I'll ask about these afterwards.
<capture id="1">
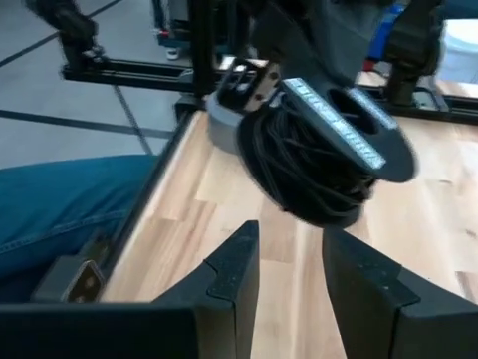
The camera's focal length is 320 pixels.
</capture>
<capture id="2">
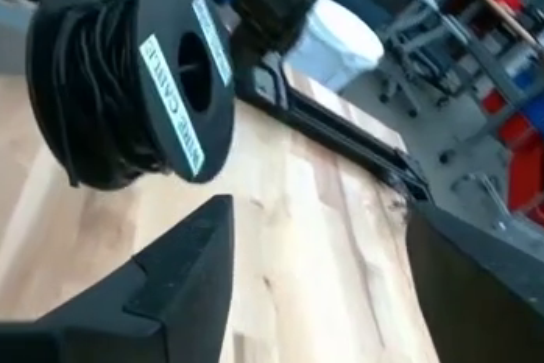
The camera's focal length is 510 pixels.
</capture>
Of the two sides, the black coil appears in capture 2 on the left.
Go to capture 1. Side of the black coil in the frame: right.
